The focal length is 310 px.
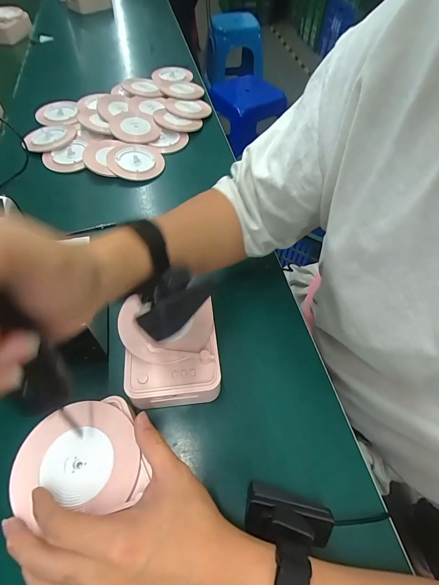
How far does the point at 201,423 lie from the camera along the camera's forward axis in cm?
33.2

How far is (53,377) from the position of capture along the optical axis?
0.198 m

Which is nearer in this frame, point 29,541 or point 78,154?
point 29,541

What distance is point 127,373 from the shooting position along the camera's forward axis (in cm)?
31.4

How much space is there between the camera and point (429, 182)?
189 mm

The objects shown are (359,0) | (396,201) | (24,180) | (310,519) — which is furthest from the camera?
(359,0)

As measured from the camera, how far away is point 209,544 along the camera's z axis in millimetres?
222

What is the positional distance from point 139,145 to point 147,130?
0.050 m

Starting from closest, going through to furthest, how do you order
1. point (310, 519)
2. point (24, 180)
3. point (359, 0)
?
point (310, 519) → point (24, 180) → point (359, 0)

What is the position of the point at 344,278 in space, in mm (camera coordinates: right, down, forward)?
(111, -12, 275)

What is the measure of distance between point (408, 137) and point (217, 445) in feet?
1.023

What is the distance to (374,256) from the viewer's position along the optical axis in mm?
239

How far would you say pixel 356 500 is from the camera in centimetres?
30.0

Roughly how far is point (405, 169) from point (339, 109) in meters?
0.067

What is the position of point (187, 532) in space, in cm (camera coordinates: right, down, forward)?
(-2.2, 17.1, 22.1)

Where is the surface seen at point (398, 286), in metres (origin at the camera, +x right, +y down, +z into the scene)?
(0.133, -0.005, 0.230)

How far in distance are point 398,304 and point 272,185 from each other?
149 mm

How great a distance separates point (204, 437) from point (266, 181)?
26.7 cm

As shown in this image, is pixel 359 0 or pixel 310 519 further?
pixel 359 0

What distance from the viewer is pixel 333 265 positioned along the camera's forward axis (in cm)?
28.2

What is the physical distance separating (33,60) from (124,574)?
3.662ft

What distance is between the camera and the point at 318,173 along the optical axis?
26.1 cm

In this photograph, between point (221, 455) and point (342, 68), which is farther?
point (221, 455)
